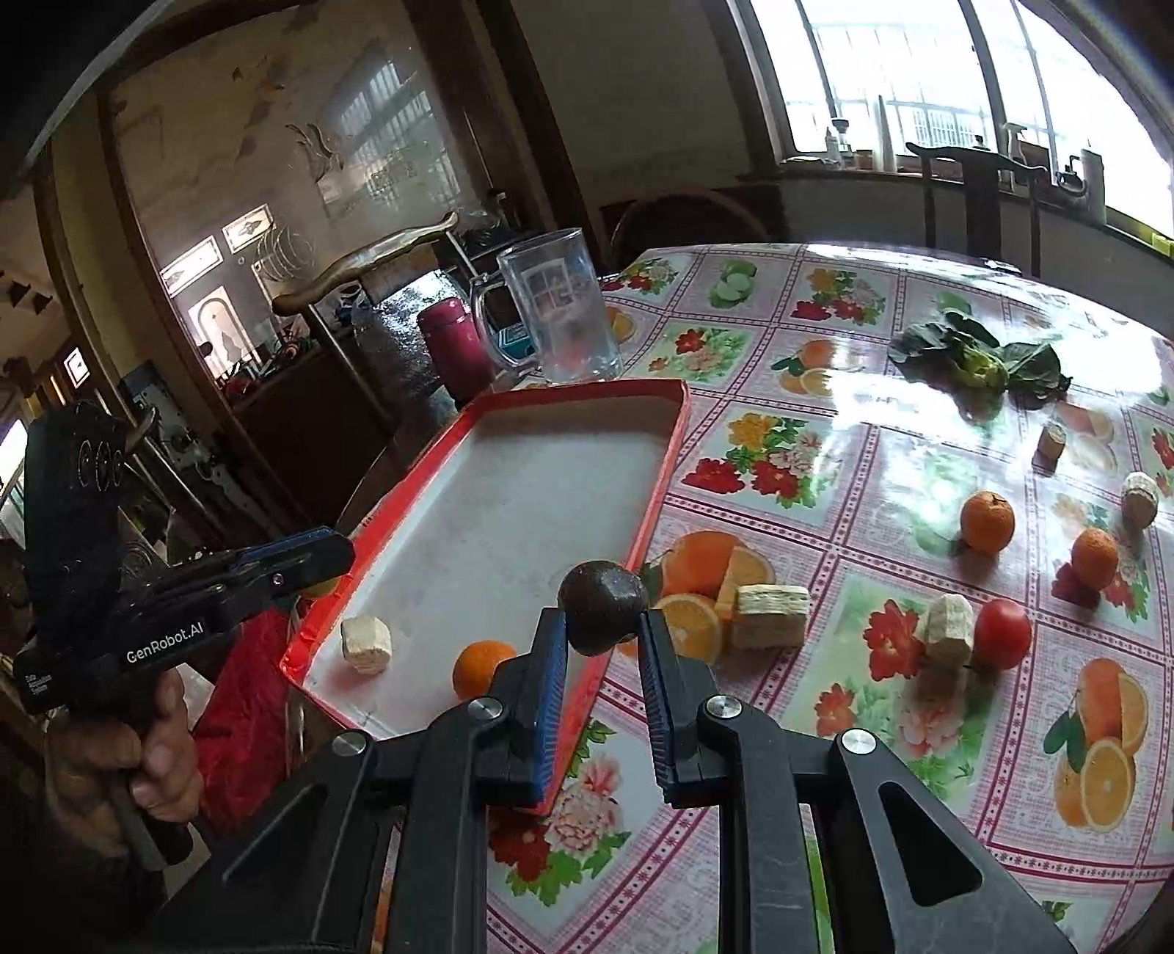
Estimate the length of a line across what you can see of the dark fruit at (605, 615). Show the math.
True size ~ 2.6 cm
Endpoints: (590, 561), (615, 646)
Size in the image = sqrt((615 - 590)**2 + (646 - 561)**2) = 89 px
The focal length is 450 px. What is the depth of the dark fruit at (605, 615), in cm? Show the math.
Depth = focal length * true size / size in the image = 450 * 2.6 / 89 = 13.1 cm
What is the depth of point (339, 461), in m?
1.123
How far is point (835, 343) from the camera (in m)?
0.355
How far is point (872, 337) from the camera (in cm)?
34.1
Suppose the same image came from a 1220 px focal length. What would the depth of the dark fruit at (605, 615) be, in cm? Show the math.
Depth = focal length * true size / size in the image = 1220 * 2.6 / 89 = 35.6 cm
